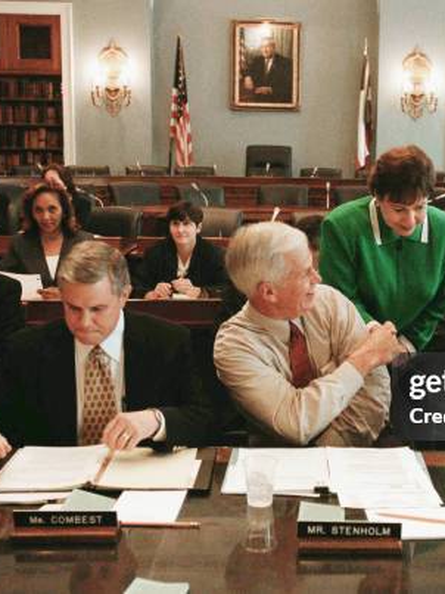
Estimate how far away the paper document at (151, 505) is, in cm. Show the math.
Endpoints: (114, 506), (182, 506)
Physical size ≈ 12.9 cm
Size in pixels = 182 − 114 = 68 px
Focal length ≈ 790 px
Depth = focal length × physical size / size in pixels = 790 × 12.9 / 68 = 149.9 cm
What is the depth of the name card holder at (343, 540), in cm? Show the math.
Endpoints: (297, 538), (401, 538)
Physical size ≈ 17.5 cm
Size in pixels = 401 − 297 = 104 px
Depth = focal length × physical size / size in pixels = 790 × 17.5 / 104 = 132.9 cm
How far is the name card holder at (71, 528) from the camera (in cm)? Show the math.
Endpoints: (12, 525), (119, 527)
Physical size ≈ 18.4 cm
Size in pixels = √((119 − 12)² + (527 − 525)²) = 107 px
Depth = focal length × physical size / size in pixels = 790 × 18.4 / 107 = 135.9 cm
